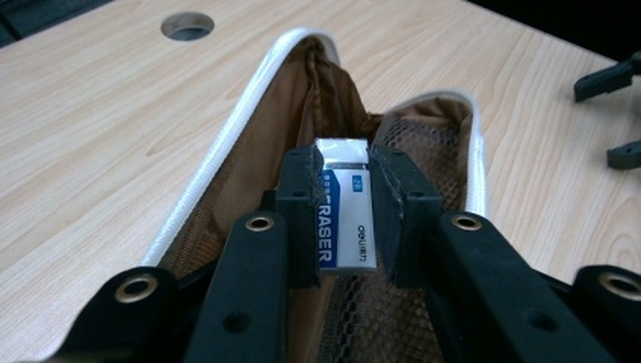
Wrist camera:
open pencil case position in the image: (250, 136)
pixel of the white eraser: (343, 207)
